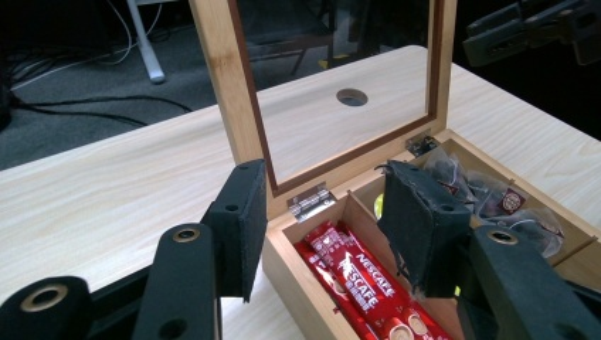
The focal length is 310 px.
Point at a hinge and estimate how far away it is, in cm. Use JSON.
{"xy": [316, 199], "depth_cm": 25.1}
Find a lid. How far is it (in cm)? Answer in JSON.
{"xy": [372, 102], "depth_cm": 27.0}
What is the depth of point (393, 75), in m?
0.275
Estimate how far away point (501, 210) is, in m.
0.269
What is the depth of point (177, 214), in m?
0.320
